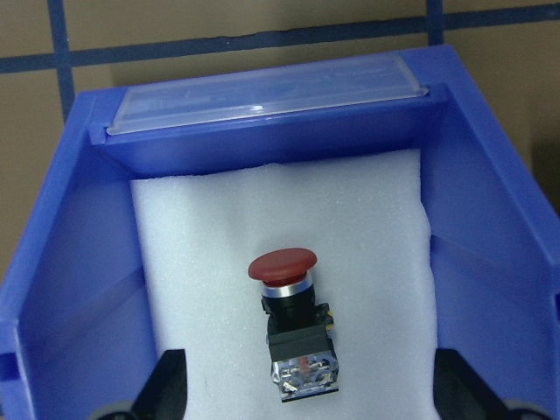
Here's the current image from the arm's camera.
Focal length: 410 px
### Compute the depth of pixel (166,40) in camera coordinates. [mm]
255 millimeters

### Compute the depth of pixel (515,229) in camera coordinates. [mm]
148 millimeters

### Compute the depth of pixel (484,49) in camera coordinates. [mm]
254 millimeters

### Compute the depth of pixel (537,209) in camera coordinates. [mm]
143 millimeters

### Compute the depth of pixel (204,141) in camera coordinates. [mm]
207 millimeters

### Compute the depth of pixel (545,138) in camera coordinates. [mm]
260 millimeters

